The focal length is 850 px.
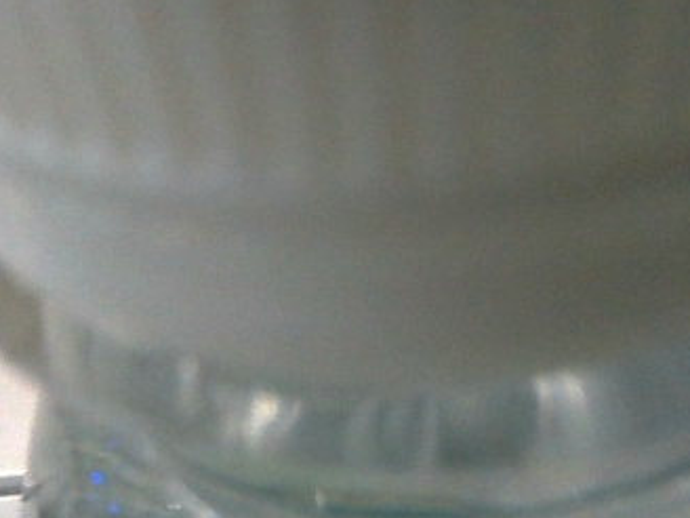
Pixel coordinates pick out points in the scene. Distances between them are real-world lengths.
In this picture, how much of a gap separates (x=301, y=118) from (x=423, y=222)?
0.126ft

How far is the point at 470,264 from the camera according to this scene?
0.203 meters

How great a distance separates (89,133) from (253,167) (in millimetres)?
45

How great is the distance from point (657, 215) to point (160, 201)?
12.1 centimetres

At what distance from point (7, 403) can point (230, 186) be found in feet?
0.728

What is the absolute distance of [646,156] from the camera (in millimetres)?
185

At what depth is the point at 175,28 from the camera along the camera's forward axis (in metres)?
0.180

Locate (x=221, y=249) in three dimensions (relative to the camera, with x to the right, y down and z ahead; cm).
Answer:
(-3.1, -0.2, 21.2)

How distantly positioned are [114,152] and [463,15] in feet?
0.303

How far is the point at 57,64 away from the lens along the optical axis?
19.2 centimetres

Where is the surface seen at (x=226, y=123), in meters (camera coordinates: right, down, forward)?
(-0.027, -0.031, 0.191)

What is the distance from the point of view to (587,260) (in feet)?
0.671

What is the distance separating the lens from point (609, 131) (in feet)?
0.600

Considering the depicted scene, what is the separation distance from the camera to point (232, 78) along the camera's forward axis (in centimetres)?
18.4

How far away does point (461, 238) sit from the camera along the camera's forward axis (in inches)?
7.92

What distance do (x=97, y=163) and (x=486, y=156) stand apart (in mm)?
100

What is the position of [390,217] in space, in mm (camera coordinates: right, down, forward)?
(11, -10, 198)

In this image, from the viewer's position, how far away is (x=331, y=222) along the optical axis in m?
0.199
